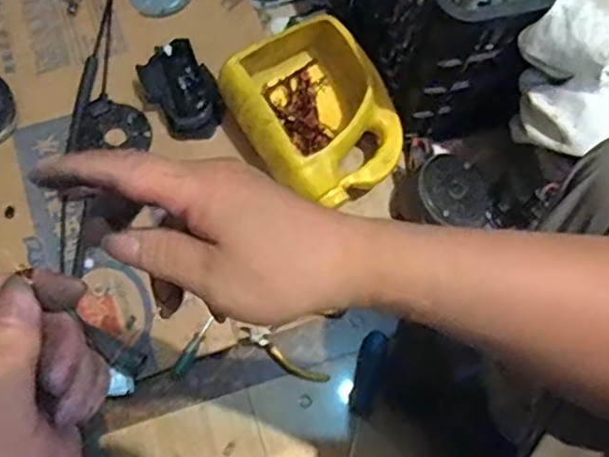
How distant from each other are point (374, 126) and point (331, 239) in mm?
566

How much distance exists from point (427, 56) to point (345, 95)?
186 millimetres

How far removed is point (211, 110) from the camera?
2.677 feet

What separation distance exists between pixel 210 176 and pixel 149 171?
0.027m

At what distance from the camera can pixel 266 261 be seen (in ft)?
0.916

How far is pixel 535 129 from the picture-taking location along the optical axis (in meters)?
0.729

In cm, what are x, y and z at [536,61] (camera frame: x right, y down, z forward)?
(25.2, -18.1, 69.7)

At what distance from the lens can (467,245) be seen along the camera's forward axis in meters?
0.292

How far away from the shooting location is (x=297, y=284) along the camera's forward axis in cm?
28.0

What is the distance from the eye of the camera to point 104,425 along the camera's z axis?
28.40 inches

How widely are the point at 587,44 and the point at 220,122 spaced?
0.450m

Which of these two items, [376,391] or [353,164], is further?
[353,164]

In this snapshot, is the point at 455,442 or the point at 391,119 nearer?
the point at 455,442

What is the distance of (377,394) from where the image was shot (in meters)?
0.754

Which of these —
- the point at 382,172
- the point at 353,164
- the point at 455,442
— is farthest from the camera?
the point at 353,164

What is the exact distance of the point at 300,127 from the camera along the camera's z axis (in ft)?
2.778

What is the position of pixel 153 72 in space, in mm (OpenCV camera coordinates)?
(-195, -202, 830)

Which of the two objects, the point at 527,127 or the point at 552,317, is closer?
the point at 552,317

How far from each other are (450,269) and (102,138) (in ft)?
2.140

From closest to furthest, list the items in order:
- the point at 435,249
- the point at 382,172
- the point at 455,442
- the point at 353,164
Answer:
the point at 435,249 < the point at 455,442 < the point at 382,172 < the point at 353,164

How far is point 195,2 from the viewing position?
947mm

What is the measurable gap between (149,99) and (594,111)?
1.793ft

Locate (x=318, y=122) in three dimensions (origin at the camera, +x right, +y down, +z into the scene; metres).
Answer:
(0.019, -0.140, 0.855)
